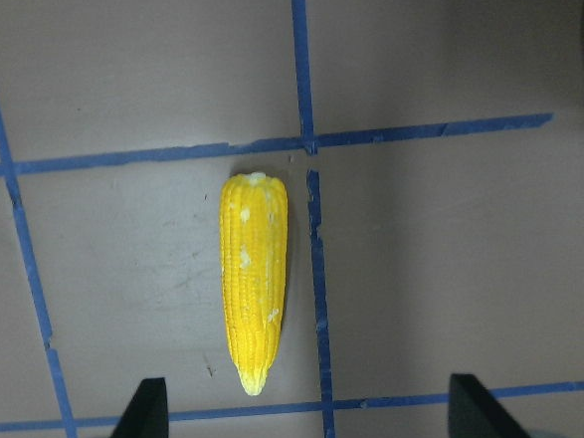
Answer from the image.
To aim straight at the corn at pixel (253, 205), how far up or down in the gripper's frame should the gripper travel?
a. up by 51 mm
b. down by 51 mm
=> a.
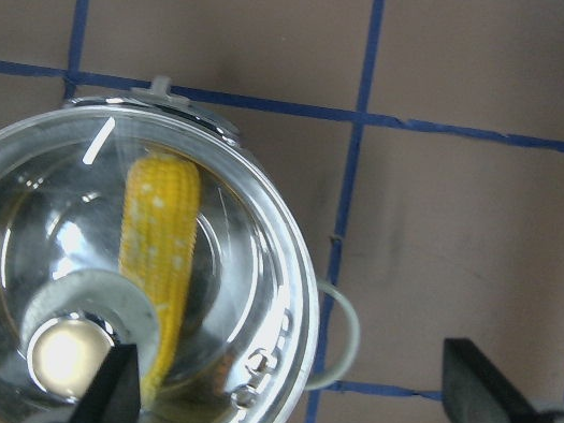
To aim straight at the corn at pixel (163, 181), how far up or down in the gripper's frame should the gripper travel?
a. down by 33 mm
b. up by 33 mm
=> b.
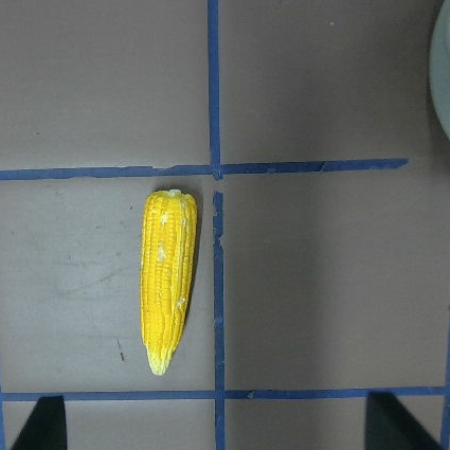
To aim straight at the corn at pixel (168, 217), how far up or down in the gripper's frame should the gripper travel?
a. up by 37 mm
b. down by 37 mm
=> a.
